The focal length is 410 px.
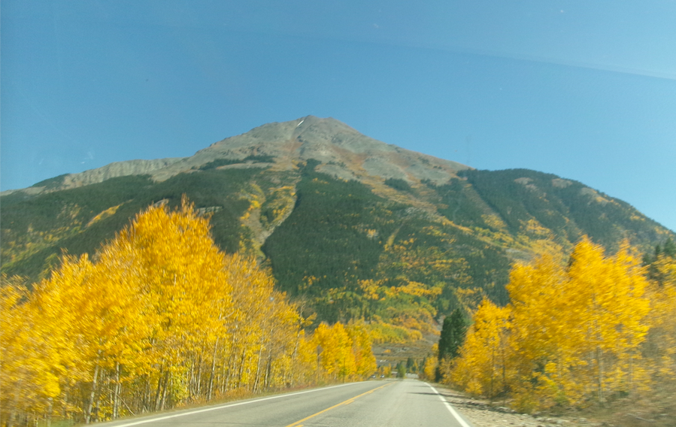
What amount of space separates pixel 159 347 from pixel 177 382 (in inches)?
236

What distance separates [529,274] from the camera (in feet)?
73.6

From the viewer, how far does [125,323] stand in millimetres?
16734

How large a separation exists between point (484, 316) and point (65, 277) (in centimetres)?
3466

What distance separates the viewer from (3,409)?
10516 mm

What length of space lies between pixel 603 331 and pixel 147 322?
736 inches

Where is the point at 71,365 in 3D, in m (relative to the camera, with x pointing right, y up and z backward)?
(-9.77, -5.57, -15.03)

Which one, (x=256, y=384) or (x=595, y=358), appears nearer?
(x=595, y=358)

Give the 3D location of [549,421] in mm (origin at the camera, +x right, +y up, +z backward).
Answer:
(7380, -7262, -14352)

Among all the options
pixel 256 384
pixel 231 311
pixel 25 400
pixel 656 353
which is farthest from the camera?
pixel 256 384

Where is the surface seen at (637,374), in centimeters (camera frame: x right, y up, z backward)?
(1027, -554, -1410)

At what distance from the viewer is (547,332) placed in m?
17.9

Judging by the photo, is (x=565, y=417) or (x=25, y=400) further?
(x=565, y=417)

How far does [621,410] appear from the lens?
12.5 meters

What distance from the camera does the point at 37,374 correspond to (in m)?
12.3

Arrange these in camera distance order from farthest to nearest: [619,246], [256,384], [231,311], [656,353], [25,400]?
1. [256,384]
2. [231,311]
3. [619,246]
4. [656,353]
5. [25,400]

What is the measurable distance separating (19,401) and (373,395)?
18.1 m

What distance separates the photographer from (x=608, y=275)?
53.8 feet

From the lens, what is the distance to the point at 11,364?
11.1 meters

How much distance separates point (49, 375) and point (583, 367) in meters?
19.1

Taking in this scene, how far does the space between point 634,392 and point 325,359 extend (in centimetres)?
6009

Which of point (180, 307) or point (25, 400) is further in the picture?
point (180, 307)

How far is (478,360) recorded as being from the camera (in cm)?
3306
